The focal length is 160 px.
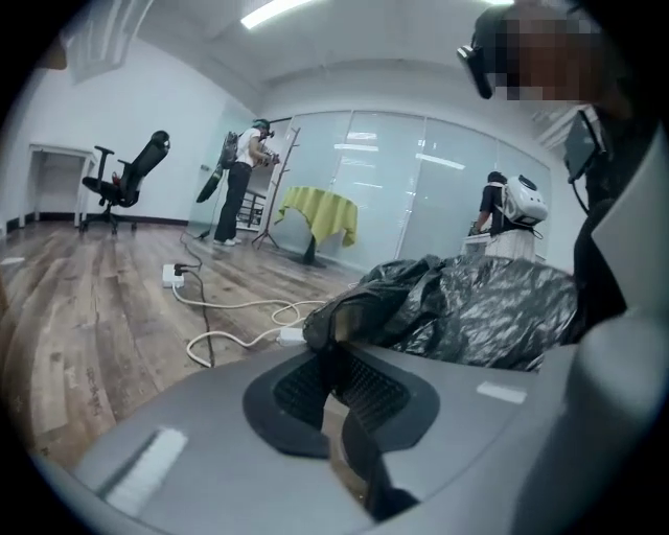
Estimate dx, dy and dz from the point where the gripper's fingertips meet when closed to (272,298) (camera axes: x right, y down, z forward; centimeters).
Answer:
(-29.3, 10.5, 59.5)

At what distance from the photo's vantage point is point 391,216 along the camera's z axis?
1.937m

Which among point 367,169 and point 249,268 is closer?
point 249,268

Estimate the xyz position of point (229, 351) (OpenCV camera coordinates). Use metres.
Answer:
(-0.264, 0.223, 0.329)

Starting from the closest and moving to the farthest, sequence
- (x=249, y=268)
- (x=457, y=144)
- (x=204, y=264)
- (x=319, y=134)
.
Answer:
(x=204, y=264) < (x=249, y=268) < (x=457, y=144) < (x=319, y=134)

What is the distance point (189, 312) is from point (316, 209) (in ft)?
3.941

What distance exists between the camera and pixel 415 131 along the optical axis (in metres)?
1.685

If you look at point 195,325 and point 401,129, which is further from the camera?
point 401,129

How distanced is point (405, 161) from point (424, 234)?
103.8 cm

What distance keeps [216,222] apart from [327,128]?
2.686 meters

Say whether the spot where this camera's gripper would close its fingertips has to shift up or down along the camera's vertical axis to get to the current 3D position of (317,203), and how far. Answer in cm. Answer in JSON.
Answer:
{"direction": "up", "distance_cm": 60.3}

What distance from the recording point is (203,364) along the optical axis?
0.857 feet

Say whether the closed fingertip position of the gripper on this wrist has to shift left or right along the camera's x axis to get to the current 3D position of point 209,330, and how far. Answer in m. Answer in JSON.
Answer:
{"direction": "left", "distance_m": 0.367}

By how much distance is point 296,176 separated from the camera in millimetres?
2354

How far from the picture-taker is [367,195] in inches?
79.40

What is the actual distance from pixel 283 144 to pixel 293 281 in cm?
275.4

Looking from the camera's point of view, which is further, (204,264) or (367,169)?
(367,169)

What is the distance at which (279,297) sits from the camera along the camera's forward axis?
0.737 metres

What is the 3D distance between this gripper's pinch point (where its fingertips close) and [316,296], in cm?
77.7

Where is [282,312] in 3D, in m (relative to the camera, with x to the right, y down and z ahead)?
(-0.202, 0.195, 0.602)

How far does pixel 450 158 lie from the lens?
1583mm

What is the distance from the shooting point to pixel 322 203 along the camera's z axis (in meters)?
1.344

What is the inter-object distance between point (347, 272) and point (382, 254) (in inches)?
22.35

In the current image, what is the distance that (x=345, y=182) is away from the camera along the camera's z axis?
2.102 metres

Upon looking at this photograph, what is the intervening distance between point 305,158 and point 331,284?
7.362 feet

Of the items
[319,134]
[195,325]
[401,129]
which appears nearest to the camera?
[195,325]

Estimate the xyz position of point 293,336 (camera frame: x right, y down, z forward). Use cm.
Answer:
(-11.7, 21.3, 43.1)
